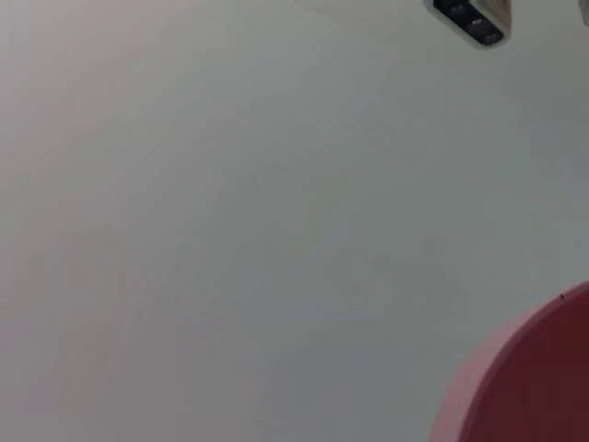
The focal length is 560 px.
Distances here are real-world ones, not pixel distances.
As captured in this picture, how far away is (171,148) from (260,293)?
6.65 inches

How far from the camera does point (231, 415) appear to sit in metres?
0.439

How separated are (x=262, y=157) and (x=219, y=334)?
0.177 meters

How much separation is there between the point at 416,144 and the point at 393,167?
35mm

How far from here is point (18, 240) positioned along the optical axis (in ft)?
1.632

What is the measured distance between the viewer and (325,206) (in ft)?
1.722

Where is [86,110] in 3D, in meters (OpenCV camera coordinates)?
(-0.198, -0.110, 0.554)

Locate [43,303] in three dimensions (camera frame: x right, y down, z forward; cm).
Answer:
(-20.5, 6.7, 47.3)

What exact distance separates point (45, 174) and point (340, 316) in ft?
0.991

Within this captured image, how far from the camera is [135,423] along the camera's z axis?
433 millimetres

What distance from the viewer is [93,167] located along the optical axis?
20.95 inches

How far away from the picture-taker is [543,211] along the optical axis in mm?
525

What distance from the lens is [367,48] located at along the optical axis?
0.603m

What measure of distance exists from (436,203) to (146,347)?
0.291m

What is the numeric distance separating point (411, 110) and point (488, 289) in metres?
0.196

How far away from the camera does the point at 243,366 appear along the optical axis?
1.503 ft

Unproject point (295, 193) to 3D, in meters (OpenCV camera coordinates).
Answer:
(0.007, -0.028, 0.530)

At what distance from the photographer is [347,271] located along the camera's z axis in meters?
0.499
